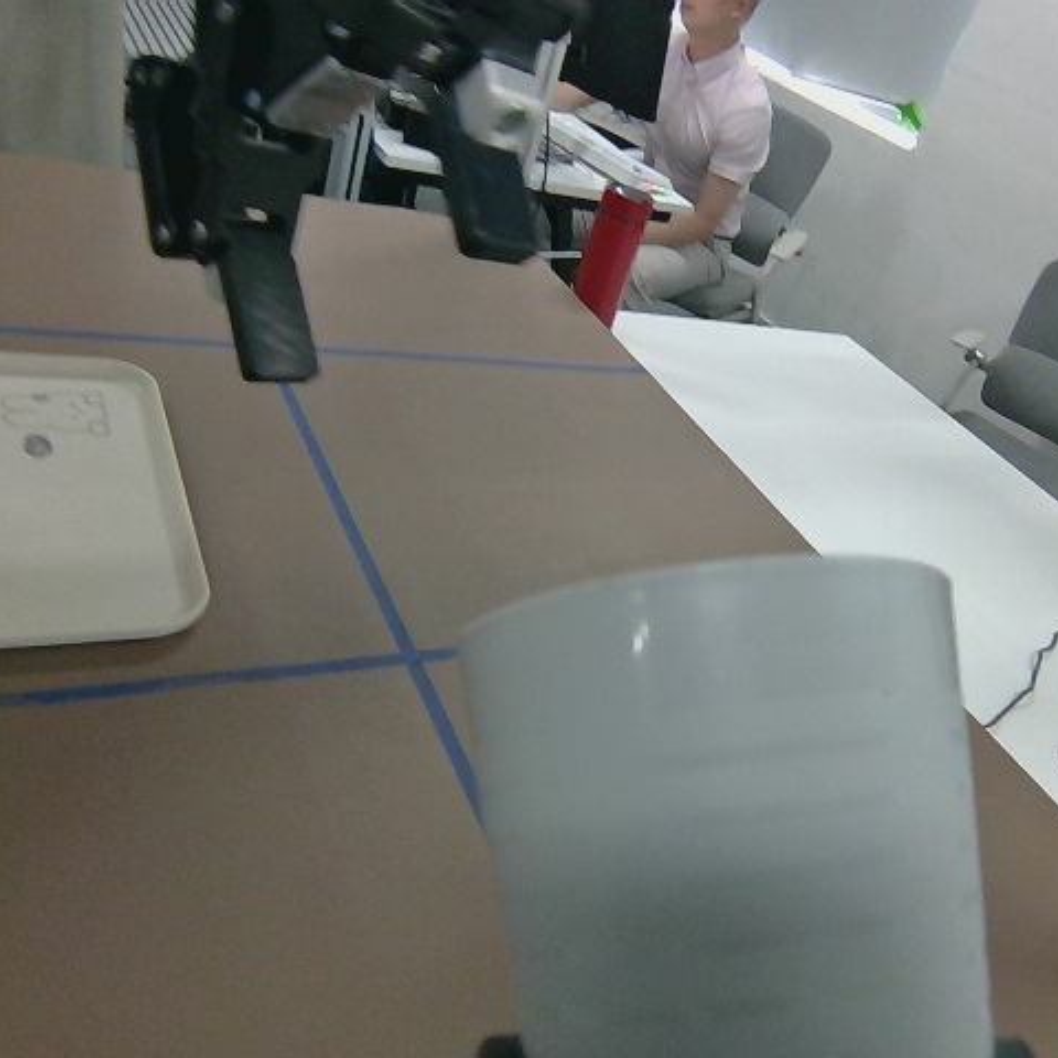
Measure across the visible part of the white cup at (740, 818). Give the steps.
Actual span: about 6.2 cm
Opposite edges: (487, 839), (973, 799)
Span in the image = sqrt((973 - 487)^2 + (839 - 799)^2) = 488 px
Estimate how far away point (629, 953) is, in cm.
11.6
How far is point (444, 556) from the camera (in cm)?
72.6
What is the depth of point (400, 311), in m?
1.043
